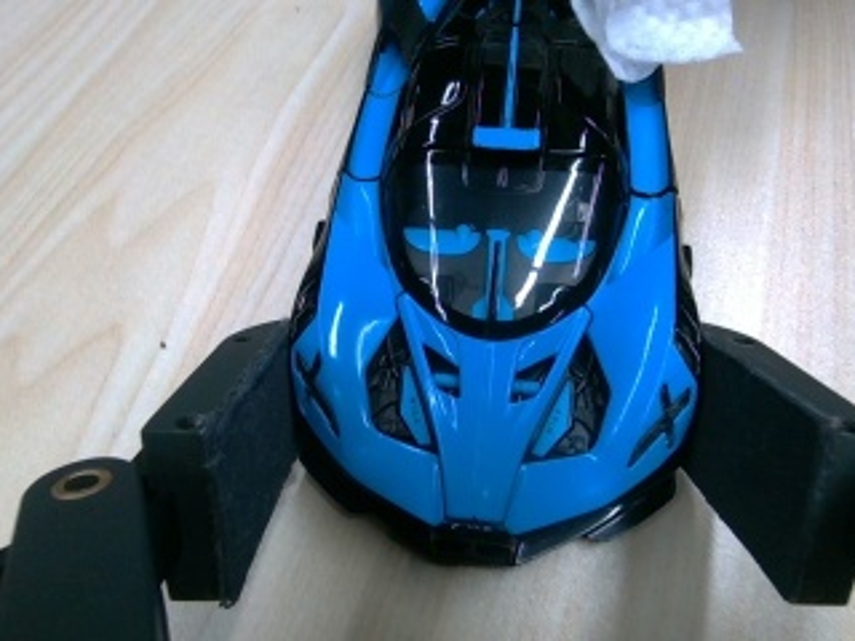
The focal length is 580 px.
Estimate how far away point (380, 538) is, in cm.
10.4
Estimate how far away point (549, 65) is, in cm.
9.8
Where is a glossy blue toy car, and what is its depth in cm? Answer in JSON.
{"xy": [498, 327], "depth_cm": 8.4}
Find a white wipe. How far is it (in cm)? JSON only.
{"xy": [647, 33], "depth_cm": 9.4}
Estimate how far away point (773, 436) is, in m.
0.070
